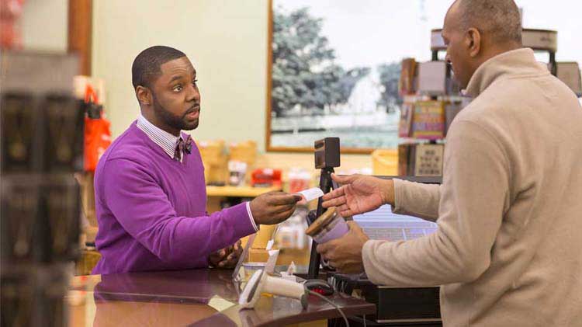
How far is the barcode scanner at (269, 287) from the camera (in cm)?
226.8
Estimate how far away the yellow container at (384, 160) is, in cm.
731.6
